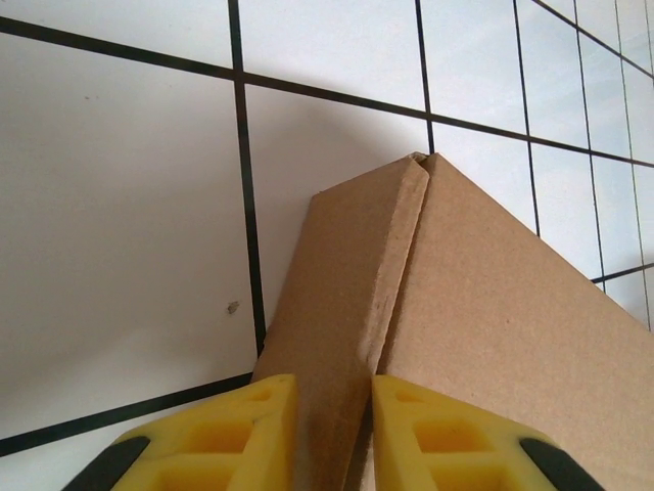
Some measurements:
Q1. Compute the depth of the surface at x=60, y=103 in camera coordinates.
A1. 0.104m

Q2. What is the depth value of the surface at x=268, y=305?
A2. 0.136m

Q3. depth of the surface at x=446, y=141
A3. 0.203m

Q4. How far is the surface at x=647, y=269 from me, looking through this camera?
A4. 0.381m

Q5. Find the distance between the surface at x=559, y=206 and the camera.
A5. 0.276m

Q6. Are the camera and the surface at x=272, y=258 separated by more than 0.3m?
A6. No

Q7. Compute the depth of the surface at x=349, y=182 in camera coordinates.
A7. 0.131m

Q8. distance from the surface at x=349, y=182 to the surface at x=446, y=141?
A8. 0.094m

